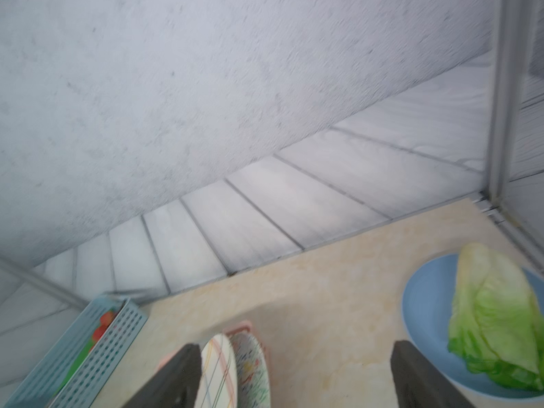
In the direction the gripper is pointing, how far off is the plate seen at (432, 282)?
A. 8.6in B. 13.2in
A.
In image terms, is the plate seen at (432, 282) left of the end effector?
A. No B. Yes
A.
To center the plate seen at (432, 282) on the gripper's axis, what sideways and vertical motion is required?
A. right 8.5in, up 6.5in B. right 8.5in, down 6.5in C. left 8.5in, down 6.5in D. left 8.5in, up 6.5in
B.
